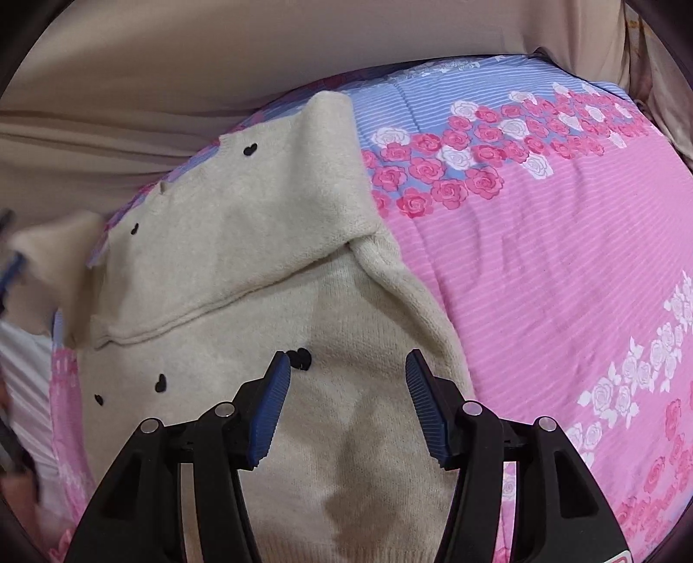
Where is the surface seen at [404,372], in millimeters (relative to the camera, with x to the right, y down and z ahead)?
(30, 43, 135)

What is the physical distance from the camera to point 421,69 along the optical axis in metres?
0.243

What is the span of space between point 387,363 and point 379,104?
0.260 metres

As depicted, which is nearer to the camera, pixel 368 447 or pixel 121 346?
pixel 368 447

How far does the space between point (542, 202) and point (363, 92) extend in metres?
0.231

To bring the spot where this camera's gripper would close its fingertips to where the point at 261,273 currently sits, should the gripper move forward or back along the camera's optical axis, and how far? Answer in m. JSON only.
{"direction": "forward", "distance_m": 0.053}

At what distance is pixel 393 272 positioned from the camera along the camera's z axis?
144 mm

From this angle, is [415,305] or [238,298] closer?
[415,305]

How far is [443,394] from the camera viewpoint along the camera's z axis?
8.5 centimetres

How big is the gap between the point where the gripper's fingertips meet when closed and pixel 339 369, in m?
0.024

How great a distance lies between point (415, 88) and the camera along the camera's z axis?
23.4 cm

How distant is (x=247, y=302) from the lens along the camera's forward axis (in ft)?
0.615

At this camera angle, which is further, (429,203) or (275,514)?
(429,203)

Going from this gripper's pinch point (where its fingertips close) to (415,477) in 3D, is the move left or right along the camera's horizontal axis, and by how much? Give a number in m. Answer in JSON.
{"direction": "right", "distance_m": 0.036}

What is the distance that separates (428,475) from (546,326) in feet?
0.363

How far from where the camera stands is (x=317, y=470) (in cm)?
13.3

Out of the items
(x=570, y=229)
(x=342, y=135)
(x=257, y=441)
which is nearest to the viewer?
(x=257, y=441)

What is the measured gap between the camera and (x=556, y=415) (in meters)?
0.108

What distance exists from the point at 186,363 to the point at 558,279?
283 millimetres

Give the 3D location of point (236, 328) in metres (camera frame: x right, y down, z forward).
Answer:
(-0.081, 0.027, 0.184)

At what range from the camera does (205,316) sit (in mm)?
196

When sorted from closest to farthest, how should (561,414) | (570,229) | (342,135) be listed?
(561,414) → (570,229) → (342,135)

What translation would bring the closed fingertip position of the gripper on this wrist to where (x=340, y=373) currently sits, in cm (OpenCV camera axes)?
(-0.5, 1.1, 2.1)

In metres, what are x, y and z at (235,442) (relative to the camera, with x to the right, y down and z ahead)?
(-0.033, 0.045, 0.066)

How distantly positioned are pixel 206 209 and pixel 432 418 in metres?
0.270

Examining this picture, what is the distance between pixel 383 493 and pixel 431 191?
0.664 feet

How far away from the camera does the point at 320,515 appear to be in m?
0.120
